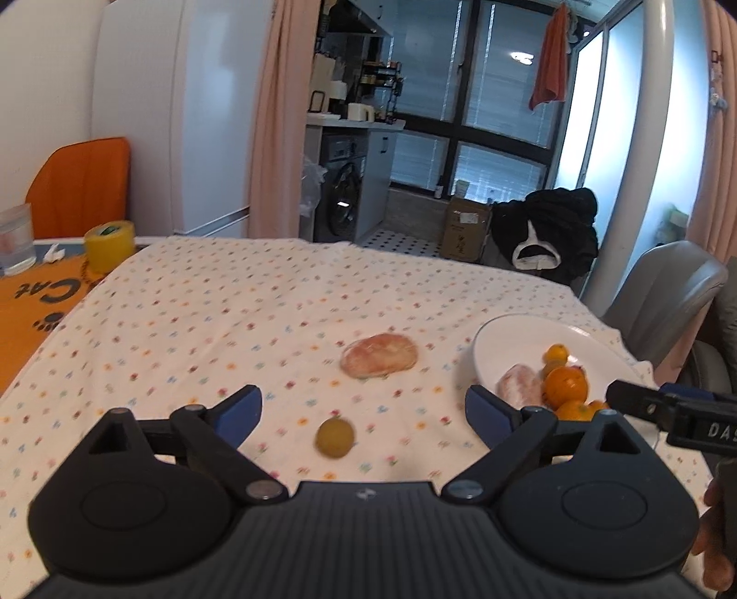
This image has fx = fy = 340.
Say the depth of the yellow tape roll at [109, 244]. 0.361 metres
What's the minimum gripper opening that fits around the small green fruit at [335, 438]? 0.026 metres
Estimate the distance that separates the flowered tablecloth at [231, 314] and the small green fruit at [335, 438]. 0.187 metres
Which one is less deep in the scene, the small green fruit at [335, 438] or the white plate at [594, 343]? the small green fruit
I'd like the distance from the camera to the flowered tablecloth at [231, 314]. 0.333 metres
